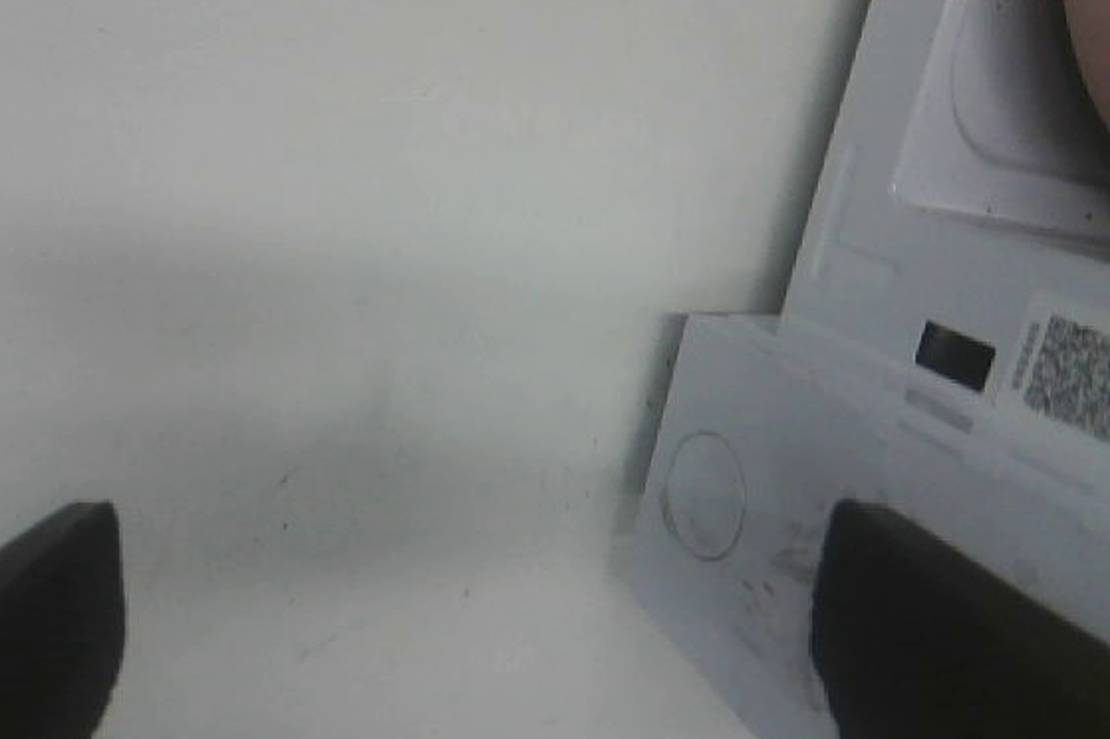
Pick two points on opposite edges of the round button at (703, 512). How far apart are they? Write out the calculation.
Actual size ≈ 3.6 cm
Edges: (703, 434), (703, 559)
Size in the image = 559 - 434 = 125 px
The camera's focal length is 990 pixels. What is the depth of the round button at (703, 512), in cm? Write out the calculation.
Distance = focal length · actual size / size in the image = 990 · 3.6 / 125 = 28.5 cm
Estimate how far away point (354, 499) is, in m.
0.301
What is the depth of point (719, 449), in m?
0.283
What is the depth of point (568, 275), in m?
0.305
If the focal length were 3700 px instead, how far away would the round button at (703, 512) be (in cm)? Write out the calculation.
Distance = focal length · actual size / size in the image = 3700 · 3.6 / 125 = 106.6 cm
